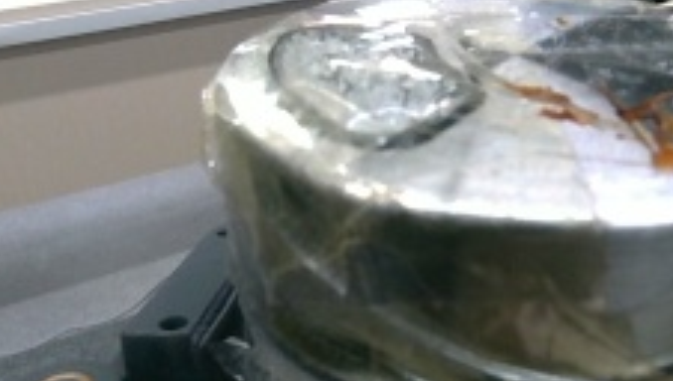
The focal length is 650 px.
What's the front-to-back distance from the spot at [198, 10] to the spot at [132, 281], relative to the camera? 0.40 m
Estimate depth: the spot at [147, 72]. 1.48 m
What is the distance between the camera and the spot at [31, 162]? 1.46 m
How far away does the spot at [120, 75] sit from the point where this was shot? 1.46 m
I'm wondering how far the spot at [120, 75] is from the spot at [4, 87]. 0.22 m
What's the distance to the spot at [4, 87] from the camera position? 1.37 m
